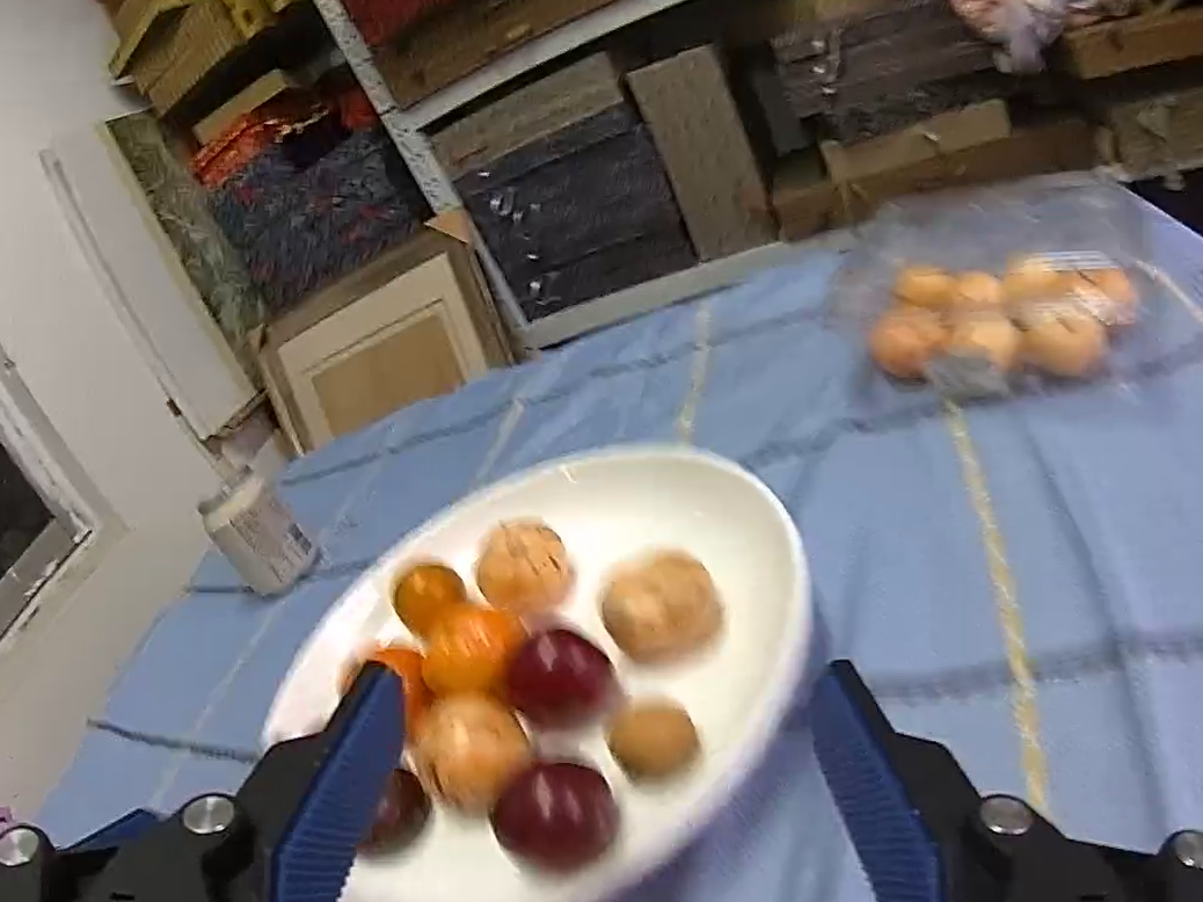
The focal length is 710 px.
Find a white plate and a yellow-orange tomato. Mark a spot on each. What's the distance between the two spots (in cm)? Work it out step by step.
White plate: at (626, 501), depth ≈ 35.4 cm
Yellow-orange tomato: at (427, 590), depth ≈ 34.1 cm
Difference across the image ≈ 10.7 cm
Depth difference = 35.4 − 34.1 = 1.3 cm
Straight-line distance = √(difference across the image² + depth difference²) = √(10.7² + 1.3²) = 10.8 cm
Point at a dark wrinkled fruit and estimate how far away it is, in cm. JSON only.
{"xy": [555, 815], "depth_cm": 19.8}
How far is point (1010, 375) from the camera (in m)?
0.307
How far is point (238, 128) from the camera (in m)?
1.365
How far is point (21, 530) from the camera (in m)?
1.111
